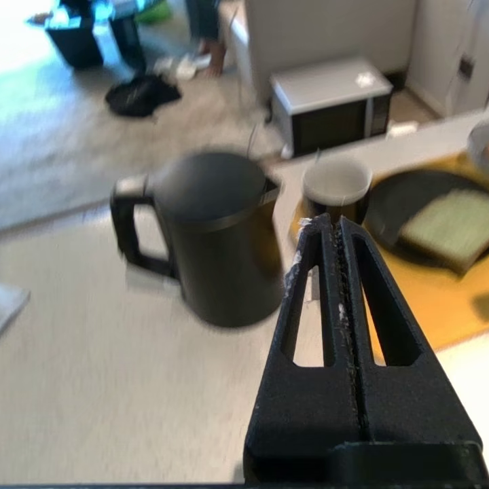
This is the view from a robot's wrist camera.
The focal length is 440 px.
the kettle near x=212, y=192–the handle near x=131, y=194 distance:
3.4 in
breadth of the kettle near x=212, y=192:
7.0 in
estimated depth of the handle near x=131, y=194:
17.6 in
the kettle near x=212, y=192 depth value:
17.3 in
